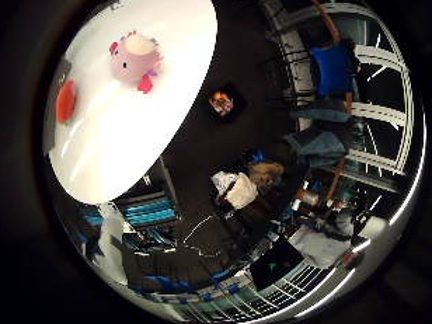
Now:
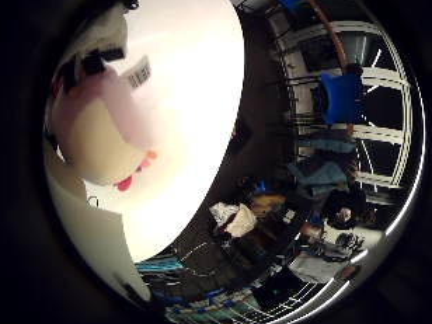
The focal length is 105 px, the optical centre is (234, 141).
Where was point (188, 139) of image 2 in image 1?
[179, 71]
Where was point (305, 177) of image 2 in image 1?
[302, 147]
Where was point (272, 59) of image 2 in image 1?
[269, 39]
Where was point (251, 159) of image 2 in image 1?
[250, 132]
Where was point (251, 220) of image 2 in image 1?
[251, 190]
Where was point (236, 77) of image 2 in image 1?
[211, 39]
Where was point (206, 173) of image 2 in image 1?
[190, 93]
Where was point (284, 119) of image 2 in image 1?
[283, 96]
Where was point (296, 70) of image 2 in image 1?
[294, 49]
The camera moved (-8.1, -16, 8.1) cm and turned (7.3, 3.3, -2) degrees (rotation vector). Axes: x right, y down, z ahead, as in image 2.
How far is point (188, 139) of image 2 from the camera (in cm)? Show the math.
Match in image 1: (179, 71)
Lens distortion: too large to triangulate
Depth by eye ~ 16.0 cm
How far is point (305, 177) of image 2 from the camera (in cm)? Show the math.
Match in image 1: (302, 147)
Lens distortion: too large to triangulate
Depth by eye ~ 87.0 cm
